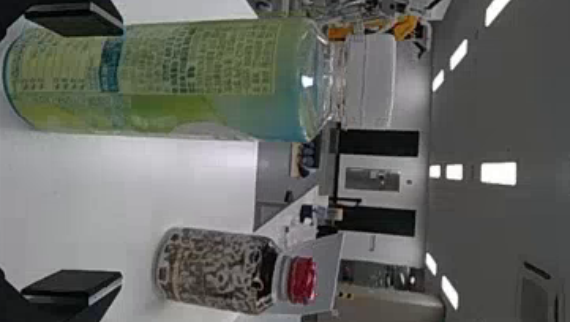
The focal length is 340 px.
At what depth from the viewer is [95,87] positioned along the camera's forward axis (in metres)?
0.153

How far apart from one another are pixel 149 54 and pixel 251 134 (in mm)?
57

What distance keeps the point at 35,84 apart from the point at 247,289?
0.199 metres

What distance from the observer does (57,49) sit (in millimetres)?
160

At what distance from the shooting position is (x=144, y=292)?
28.8 centimetres

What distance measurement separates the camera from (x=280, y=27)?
0.462 feet

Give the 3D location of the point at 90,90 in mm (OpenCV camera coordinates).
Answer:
(-89, -32, 154)

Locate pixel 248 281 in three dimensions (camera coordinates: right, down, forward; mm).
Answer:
(-29, 96, 272)

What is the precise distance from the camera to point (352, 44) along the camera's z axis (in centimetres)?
14.0

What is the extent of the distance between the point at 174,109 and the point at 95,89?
3.9cm

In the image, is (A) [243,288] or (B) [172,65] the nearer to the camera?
(B) [172,65]

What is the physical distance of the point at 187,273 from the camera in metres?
0.284

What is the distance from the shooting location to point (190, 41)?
0.146m

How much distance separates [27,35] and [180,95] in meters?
0.097

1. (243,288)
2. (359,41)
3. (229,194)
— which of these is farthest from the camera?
(229,194)

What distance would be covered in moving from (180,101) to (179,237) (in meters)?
0.188

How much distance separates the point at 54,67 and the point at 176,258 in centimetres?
18.3

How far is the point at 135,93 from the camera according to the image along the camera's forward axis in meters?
0.149

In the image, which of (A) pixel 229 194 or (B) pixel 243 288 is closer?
(B) pixel 243 288

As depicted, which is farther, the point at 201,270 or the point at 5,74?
the point at 201,270

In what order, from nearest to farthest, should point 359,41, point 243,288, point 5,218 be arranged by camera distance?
1. point 359,41
2. point 5,218
3. point 243,288

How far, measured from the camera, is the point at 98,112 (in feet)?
0.520

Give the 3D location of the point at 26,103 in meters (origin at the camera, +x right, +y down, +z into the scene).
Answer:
(-0.128, -0.029, 0.166)
